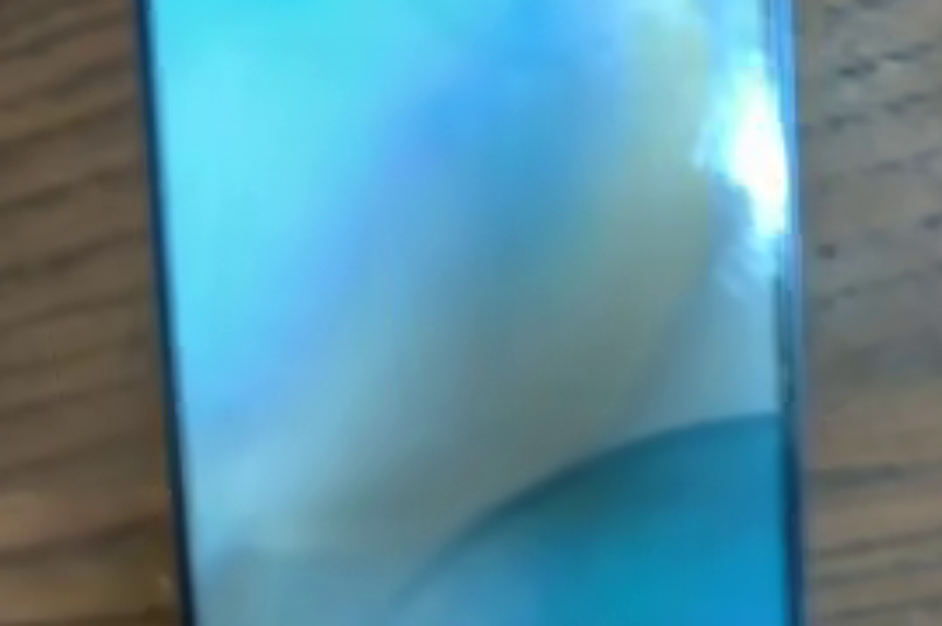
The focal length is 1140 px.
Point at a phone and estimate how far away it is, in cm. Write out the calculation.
Location: (474, 288)
Endpoints: (163, 315), (796, 290)
Size in the image = sqrt((796 - 163)^2 + (315 - 290)^2) = 633 px
Real size ≈ 7.3 cm
Distance from the camera = focal length * real size / size in the image = 1140 * 7.3 / 633 = 13.1 cm
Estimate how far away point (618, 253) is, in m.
0.129
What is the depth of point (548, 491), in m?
0.132
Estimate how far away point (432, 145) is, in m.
0.128
